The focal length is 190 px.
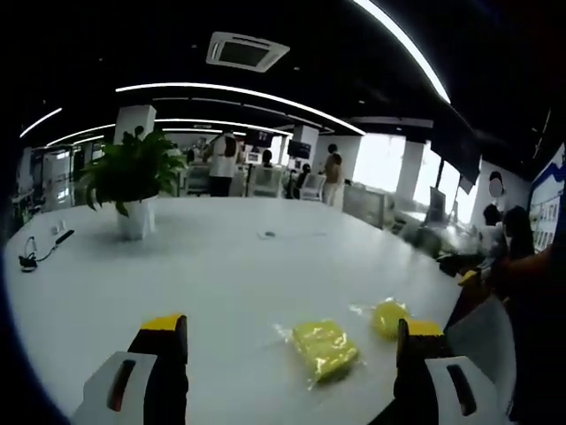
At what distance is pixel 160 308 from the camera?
25.2 cm

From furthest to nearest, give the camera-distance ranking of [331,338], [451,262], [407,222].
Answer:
1. [407,222]
2. [451,262]
3. [331,338]

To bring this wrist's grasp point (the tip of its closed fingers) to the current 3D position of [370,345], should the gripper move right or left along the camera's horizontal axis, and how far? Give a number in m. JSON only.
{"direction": "right", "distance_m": 0.140}

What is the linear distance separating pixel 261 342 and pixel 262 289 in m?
0.134

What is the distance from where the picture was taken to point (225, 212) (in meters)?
0.819

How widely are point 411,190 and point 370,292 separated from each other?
4.844 metres

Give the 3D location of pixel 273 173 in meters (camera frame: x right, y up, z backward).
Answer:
(-0.299, 0.894, -2.817)

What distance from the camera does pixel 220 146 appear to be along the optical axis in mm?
2337

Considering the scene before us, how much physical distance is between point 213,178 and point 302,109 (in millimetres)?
3794

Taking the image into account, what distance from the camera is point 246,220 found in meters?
0.758

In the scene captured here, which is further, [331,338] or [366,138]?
[366,138]

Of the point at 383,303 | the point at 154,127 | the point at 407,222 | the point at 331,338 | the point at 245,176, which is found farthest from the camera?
the point at 154,127

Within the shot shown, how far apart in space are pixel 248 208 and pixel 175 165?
1.557ft

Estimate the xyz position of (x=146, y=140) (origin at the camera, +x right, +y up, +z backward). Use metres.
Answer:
(-0.403, 0.251, -0.350)

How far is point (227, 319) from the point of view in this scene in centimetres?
28.1

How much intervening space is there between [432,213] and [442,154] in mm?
343

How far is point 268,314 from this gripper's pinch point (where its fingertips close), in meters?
0.217

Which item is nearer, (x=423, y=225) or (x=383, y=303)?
(x=383, y=303)

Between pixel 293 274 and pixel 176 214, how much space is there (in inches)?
22.35

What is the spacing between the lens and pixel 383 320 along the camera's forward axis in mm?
287

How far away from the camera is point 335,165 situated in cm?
354.7

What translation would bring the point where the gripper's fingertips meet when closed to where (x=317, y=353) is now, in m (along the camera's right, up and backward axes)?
(0.036, -0.112, -0.087)

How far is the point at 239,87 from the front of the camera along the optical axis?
9.611ft

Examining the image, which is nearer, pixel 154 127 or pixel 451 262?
pixel 451 262

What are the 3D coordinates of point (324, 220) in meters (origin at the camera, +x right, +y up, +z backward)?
(0.162, 0.055, -0.968)

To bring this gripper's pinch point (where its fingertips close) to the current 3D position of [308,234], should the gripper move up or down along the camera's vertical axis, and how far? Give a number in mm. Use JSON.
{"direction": "up", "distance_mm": 40}

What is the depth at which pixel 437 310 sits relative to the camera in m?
0.361
